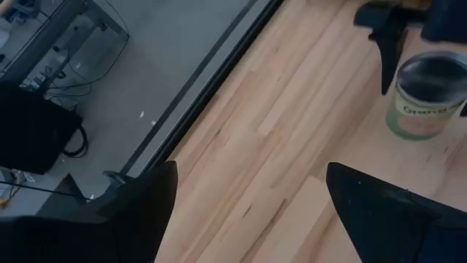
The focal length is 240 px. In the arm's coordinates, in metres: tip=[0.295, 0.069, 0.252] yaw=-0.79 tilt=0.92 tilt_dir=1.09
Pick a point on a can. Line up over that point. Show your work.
Can: at (430, 92)
Where the gripper would land: (314, 236)
Offset right in the image: about 0.145 m
Offset up in the image: about 0.119 m
Image right, in the arm's axes = (cos(yaw), sin(yaw)) = (cos(-0.79), sin(-0.79)) = (0.704, -0.710)
Image up, in the arm's axes = (-sin(yaw), cos(yaw)) = (0.710, 0.704)
Move = offset right * image right + offset up * image up = 0.145 * (0.704, -0.710) + 0.119 * (0.710, 0.704) = (0.187, -0.019) m
Target = tip + move = (0.295, 0.069) + (0.187, -0.019) = (0.482, 0.050) m
Length of the move = sqrt(0.187^2 + (-0.019)^2) = 0.188 m
Lined up before moving (within 0.02 m)? 0.188 >= 0.02, so no
